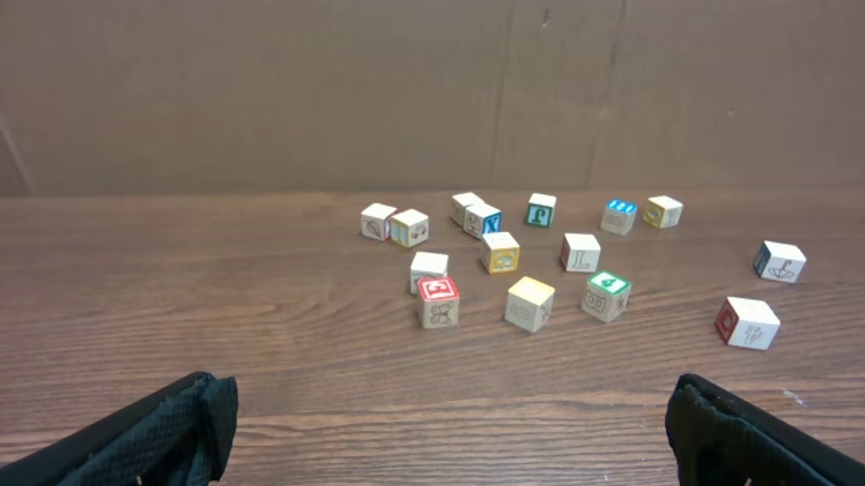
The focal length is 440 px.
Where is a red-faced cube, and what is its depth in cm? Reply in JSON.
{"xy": [439, 294], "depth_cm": 36.2}
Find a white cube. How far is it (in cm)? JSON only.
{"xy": [581, 247], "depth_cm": 44.1}
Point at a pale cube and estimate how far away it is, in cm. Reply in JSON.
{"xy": [608, 288], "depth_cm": 37.8}
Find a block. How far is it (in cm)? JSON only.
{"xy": [746, 321], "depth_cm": 35.0}
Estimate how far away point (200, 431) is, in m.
0.09
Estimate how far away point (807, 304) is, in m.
0.42
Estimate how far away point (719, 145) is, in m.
0.65
